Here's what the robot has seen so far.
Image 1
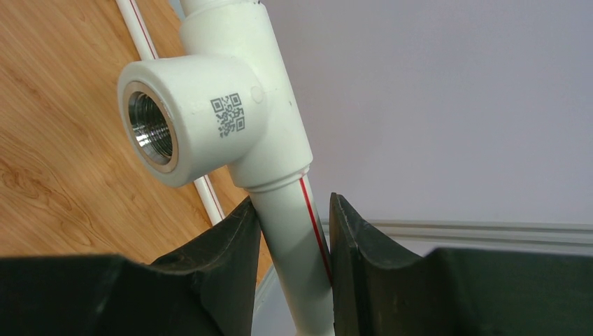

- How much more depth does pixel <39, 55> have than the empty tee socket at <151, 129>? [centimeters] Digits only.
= 27.5
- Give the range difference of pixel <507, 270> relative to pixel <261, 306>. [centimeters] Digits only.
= -58.8
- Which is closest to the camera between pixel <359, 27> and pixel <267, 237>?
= pixel <267, 237>
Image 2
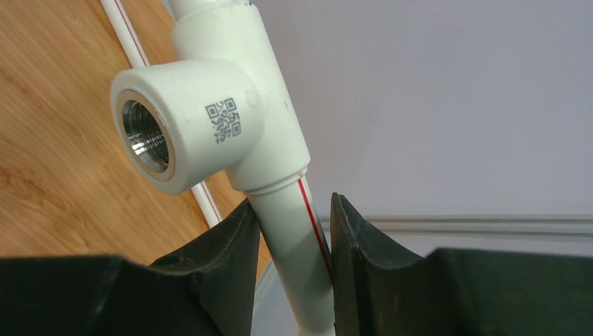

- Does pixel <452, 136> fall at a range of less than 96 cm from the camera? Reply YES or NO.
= YES
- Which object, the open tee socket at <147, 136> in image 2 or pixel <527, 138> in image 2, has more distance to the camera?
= pixel <527, 138> in image 2
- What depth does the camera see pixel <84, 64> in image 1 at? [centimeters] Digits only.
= 40.5
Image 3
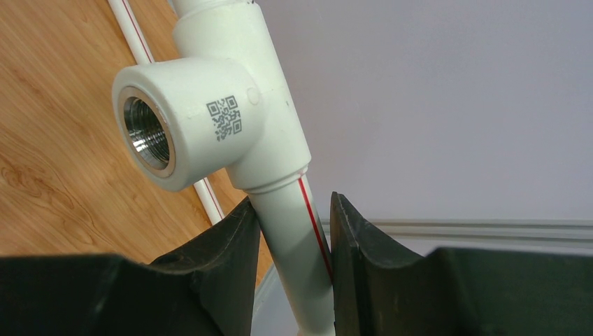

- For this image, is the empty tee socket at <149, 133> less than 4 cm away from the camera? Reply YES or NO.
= NO
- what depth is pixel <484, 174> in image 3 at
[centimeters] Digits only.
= 49.1
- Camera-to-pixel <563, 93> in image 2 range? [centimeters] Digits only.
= 37.5
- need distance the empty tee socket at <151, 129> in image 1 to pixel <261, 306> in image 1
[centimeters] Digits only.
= 60.8
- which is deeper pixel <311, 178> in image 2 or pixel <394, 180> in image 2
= pixel <311, 178> in image 2
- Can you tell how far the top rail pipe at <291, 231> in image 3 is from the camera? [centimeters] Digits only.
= 11.9
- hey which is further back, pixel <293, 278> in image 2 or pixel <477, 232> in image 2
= pixel <477, 232> in image 2
